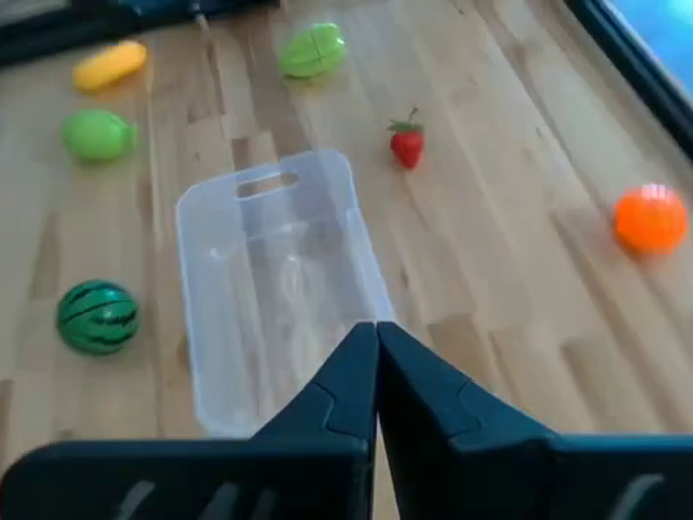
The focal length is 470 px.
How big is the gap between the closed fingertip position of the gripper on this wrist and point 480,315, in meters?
0.295

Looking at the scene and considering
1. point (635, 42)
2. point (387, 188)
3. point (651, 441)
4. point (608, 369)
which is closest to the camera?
point (651, 441)

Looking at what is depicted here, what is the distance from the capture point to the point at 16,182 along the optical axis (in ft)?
1.565

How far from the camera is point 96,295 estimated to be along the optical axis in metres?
0.358

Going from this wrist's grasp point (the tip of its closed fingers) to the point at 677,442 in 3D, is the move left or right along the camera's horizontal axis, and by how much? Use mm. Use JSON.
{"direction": "right", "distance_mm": 18}

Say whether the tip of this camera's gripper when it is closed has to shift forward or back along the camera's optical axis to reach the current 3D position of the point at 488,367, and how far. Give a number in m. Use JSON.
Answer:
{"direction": "forward", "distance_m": 0.257}

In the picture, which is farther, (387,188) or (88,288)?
(387,188)

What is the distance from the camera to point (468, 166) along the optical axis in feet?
1.473

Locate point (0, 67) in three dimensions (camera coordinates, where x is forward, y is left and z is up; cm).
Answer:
(56.2, 43.0, 24.0)

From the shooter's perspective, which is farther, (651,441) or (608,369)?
(608,369)

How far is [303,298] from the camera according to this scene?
15.77 inches

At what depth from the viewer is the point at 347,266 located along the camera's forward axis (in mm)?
411

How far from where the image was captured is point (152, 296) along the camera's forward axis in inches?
16.12

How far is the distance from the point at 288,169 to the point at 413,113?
0.461ft

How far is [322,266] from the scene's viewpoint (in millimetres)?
413

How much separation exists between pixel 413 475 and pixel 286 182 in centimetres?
40.3

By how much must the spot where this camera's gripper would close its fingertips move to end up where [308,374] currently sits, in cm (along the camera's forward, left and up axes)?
(26.3, 3.8, -7.2)

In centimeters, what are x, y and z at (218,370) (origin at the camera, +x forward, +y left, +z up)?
(37.7, 10.4, -9.0)

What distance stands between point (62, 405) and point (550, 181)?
46.6 centimetres

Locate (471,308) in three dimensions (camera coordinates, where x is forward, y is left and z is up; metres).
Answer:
(0.388, -0.102, -0.040)

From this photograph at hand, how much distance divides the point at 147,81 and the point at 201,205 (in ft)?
0.643

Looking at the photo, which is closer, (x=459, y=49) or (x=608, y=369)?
(x=608, y=369)

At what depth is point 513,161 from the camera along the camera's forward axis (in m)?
0.449

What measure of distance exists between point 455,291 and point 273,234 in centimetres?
16.9

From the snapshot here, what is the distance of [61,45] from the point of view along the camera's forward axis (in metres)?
0.567

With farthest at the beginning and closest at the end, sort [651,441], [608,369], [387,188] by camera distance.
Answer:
[387,188]
[608,369]
[651,441]

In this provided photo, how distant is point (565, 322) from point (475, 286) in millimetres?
74
